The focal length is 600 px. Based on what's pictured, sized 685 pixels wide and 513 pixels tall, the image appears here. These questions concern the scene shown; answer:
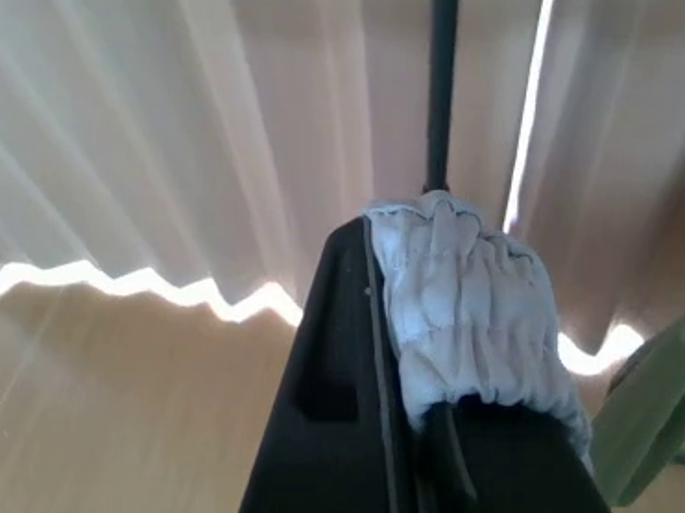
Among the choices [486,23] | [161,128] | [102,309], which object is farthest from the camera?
[102,309]

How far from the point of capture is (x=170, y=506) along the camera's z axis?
1.251 metres

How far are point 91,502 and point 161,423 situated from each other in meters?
0.216

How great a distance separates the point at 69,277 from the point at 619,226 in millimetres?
1311

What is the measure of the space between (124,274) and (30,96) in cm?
58.6

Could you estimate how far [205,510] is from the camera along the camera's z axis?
1237mm

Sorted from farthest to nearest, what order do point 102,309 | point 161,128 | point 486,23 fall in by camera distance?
point 102,309
point 161,128
point 486,23

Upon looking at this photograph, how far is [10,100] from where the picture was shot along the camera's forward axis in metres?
1.009

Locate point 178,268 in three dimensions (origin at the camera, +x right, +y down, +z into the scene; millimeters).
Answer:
(-385, 28, 1393)

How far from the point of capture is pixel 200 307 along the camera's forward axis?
150.1cm

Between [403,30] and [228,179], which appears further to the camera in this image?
[228,179]

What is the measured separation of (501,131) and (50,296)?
49.11 inches

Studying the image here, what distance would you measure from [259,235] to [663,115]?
0.744m

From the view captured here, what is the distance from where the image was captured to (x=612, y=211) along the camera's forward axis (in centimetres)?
98.1

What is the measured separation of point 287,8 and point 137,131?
15.17 inches

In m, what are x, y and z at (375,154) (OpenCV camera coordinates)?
(0.052, -0.164, 0.959)

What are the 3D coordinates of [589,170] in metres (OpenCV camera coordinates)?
(0.378, -0.132, 0.916)

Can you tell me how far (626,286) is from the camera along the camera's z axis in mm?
1149

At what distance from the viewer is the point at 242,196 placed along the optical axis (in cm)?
111.8

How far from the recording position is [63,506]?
4.188 feet

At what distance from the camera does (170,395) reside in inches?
54.23

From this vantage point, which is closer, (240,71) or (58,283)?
(240,71)

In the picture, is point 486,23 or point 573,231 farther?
point 573,231
